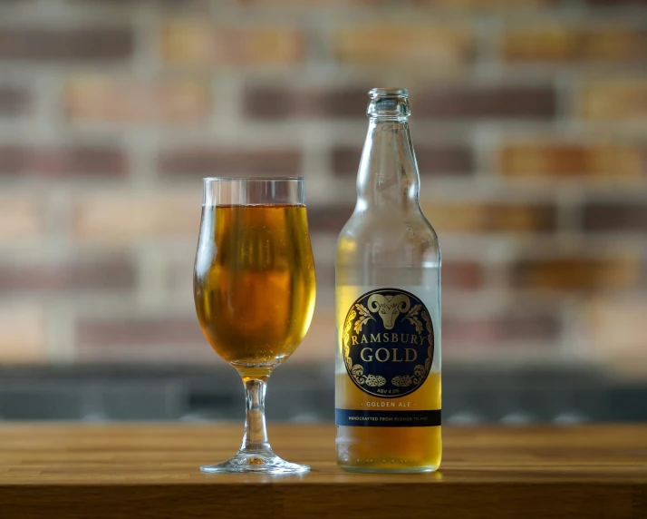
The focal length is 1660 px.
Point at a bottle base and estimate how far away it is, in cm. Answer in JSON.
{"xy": [389, 469], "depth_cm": 121.0}
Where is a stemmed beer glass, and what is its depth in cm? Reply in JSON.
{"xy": [253, 294], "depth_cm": 124.0}
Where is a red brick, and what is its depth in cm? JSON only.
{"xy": [136, 100], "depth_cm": 208.6}
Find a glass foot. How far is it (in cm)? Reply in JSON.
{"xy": [255, 465], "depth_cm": 122.3}
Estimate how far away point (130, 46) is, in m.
2.091
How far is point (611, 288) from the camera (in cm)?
210.0
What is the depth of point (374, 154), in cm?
129.1
